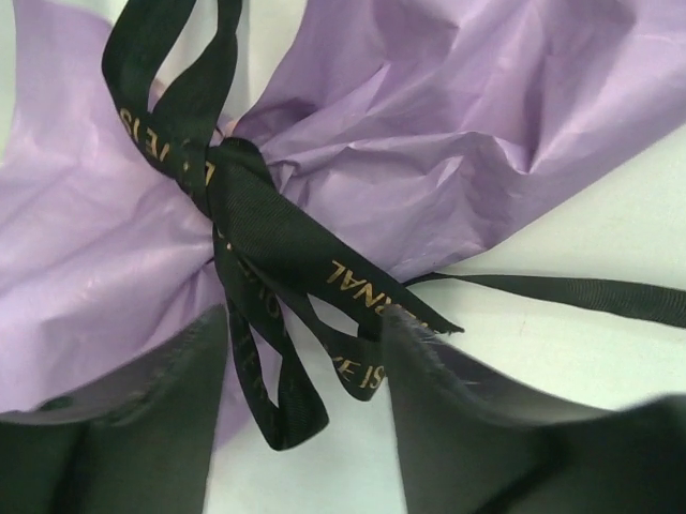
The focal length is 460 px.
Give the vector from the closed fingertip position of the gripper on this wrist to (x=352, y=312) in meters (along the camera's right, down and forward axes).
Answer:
(0.016, 0.000, 0.009)

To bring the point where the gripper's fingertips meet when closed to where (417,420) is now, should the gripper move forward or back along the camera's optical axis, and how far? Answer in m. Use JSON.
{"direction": "back", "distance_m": 0.047}

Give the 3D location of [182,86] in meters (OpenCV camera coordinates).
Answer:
(-0.065, -0.069, 0.182)

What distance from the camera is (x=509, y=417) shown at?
0.206ft

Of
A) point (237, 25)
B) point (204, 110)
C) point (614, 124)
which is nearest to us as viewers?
point (614, 124)

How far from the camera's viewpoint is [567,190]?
0.483 ft

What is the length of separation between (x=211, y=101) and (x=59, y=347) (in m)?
0.12

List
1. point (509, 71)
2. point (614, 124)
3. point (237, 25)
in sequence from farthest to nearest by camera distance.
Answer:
point (237, 25) → point (509, 71) → point (614, 124)

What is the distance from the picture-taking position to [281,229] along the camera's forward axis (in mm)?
154

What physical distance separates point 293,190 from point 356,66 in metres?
0.05

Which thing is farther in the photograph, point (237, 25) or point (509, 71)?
point (237, 25)

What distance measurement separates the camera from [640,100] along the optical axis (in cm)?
12.8

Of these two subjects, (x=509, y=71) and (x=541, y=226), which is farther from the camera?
(x=541, y=226)

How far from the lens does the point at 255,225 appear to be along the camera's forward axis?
0.510 ft

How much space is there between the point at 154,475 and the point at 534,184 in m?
0.12

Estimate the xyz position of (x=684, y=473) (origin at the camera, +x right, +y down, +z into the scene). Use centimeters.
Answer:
(2.5, 1.6, 3.6)

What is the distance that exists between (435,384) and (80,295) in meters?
0.14

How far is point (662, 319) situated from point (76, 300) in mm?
213

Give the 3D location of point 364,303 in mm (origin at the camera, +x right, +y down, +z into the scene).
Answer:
(7, 16, 155)

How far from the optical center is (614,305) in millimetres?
172

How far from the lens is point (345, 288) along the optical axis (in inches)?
6.08

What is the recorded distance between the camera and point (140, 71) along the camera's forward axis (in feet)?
0.55

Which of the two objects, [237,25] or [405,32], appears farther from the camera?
[237,25]

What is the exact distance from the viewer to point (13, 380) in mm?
173

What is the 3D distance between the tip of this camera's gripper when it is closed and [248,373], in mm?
34

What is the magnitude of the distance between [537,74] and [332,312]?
0.10 metres

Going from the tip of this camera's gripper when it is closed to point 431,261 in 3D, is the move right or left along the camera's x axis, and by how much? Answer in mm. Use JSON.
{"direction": "right", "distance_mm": 46}
